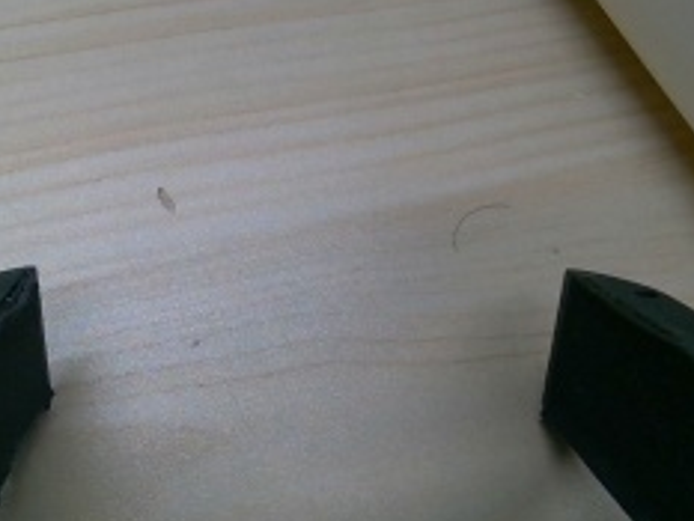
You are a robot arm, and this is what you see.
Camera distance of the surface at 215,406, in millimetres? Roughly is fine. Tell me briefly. That's 97 mm.
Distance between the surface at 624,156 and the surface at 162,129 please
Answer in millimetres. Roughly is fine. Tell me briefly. Somewhere around 89 mm.
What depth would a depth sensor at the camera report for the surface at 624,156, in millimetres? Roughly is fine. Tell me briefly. 134 mm or so.
